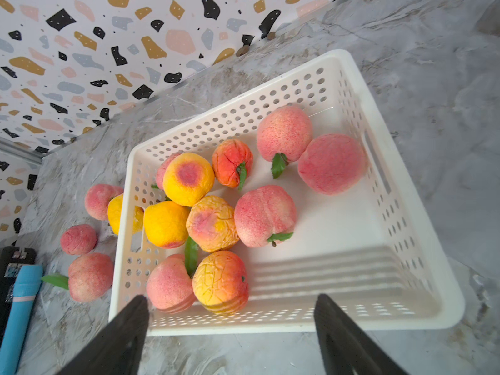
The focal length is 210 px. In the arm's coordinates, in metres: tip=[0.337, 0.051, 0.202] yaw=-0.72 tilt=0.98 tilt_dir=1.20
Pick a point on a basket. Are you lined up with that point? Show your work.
Basket: at (293, 324)
Spot straight below the gripper: (305, 296)
Error right in the image ≈ 0.000 m
Error up in the image ≈ -0.018 m
Image right, in the arm's axes = (cos(yaw), sin(yaw)) = (cos(-0.72), sin(-0.72)) = (0.752, -0.659)
Image up, in the arm's axes = (-sin(yaw), cos(yaw)) = (0.659, 0.752)
Move = error right · image right + error up · image up = 0.000 · (0.752, -0.659) + (-0.018) · (0.659, 0.752) = (-0.012, -0.014) m
Goal = tip + move = (0.337, 0.051) + (-0.012, -0.014) = (0.325, 0.037) m
Length of the move = √((-0.012)² + (-0.014)²) = 0.018 m
Lined up (within 0.02 m)? 0.018 < 0.02, so yes
